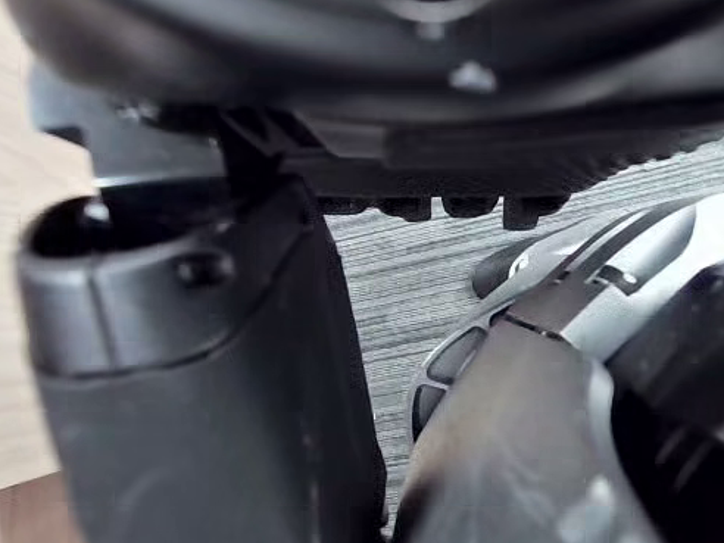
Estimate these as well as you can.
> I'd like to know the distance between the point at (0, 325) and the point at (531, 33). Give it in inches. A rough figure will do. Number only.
17
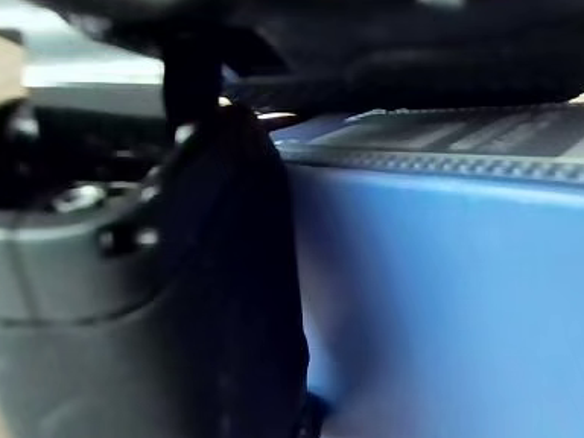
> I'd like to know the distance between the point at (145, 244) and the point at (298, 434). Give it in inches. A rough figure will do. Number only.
2
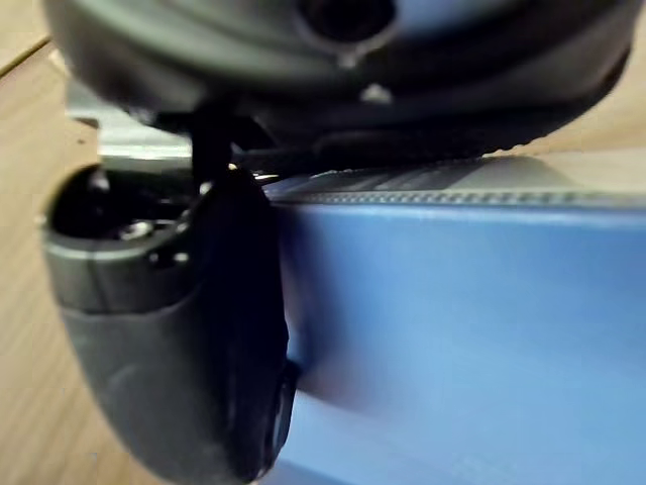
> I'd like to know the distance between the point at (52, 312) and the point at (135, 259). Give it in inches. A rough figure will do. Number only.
8
